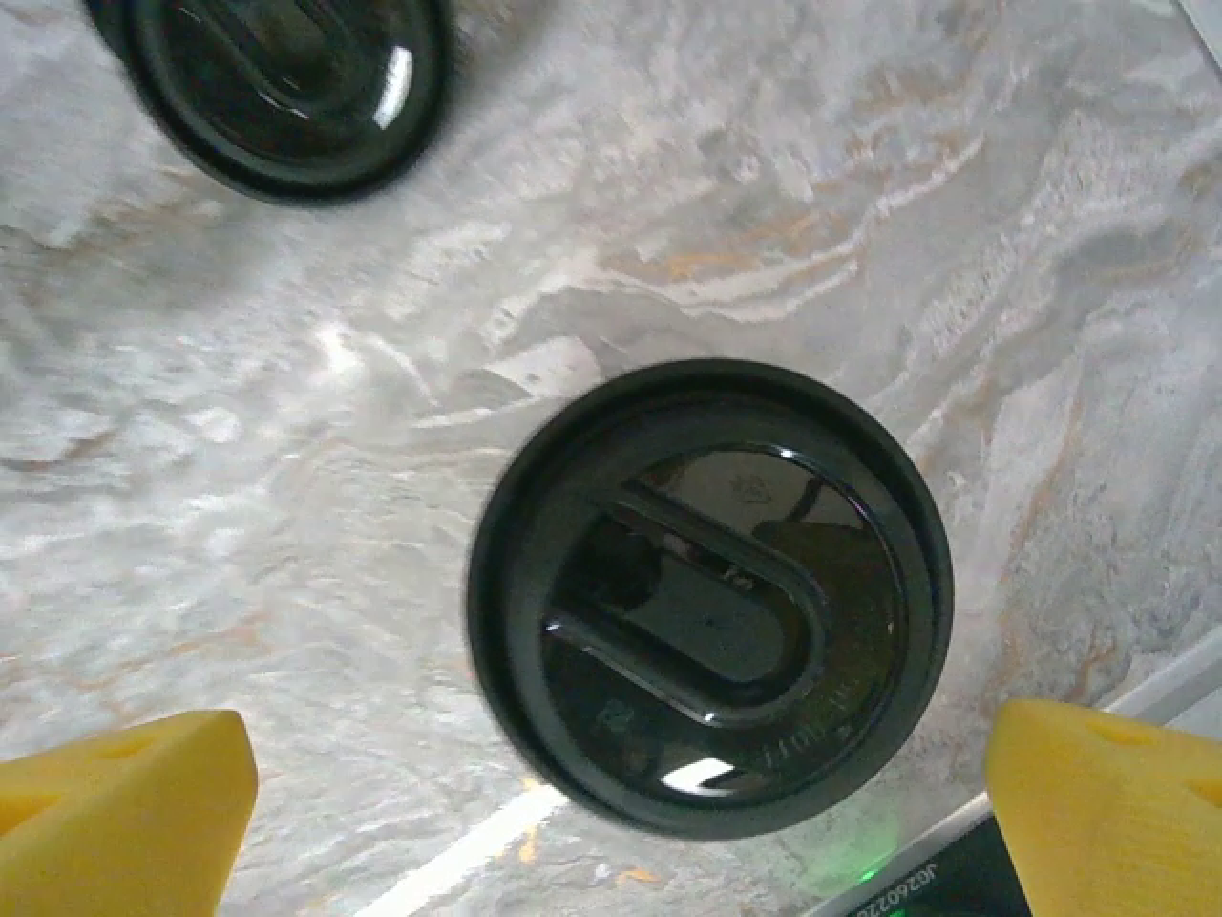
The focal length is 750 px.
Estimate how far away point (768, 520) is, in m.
0.122
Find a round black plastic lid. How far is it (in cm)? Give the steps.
Location: (711, 600)
Edge pixels: (468, 599), (951, 599)
Apparent size = 951 − 468 = 483 px
Real size ≈ 8.6 cm
Distance = focal length × real size / apparent size = 750 × 8.6 / 483 = 13.4 cm
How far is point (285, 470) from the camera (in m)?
0.242
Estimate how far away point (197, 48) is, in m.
0.190
